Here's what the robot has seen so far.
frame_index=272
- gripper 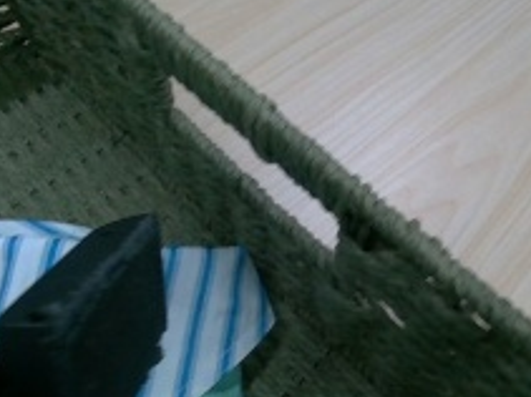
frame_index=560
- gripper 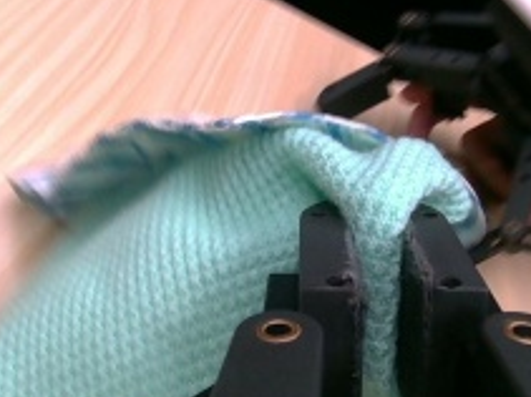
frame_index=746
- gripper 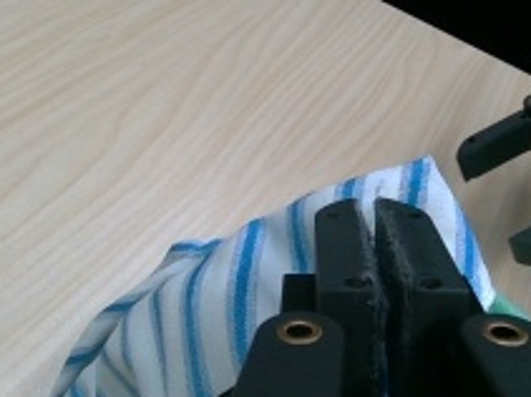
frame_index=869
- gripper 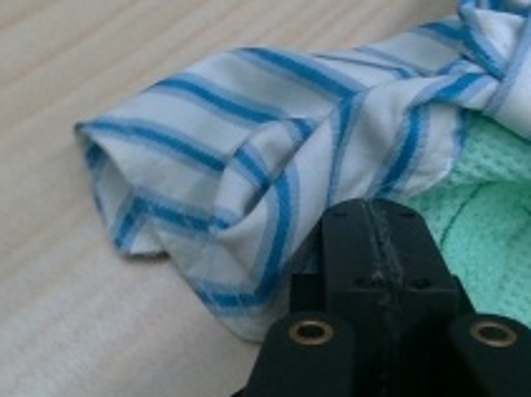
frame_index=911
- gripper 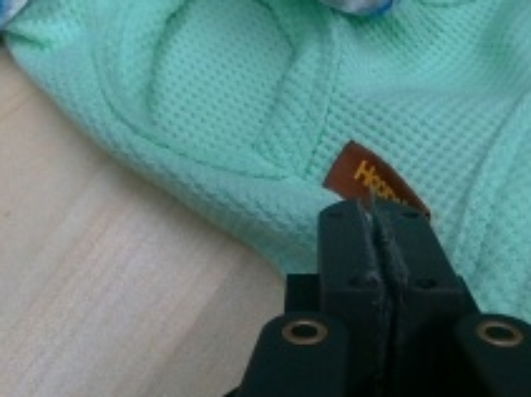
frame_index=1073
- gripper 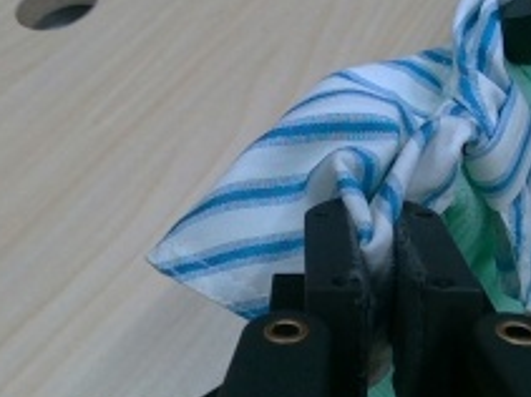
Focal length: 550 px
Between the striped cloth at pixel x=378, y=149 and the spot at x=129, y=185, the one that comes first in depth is the striped cloth at pixel x=378, y=149.
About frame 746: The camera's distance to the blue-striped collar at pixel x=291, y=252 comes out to 13.7 centimetres.
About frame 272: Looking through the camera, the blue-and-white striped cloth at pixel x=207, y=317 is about 21.0 centimetres away.
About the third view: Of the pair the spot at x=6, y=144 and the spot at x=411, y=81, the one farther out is the spot at x=411, y=81.
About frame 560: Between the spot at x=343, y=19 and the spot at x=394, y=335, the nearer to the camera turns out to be the spot at x=394, y=335.
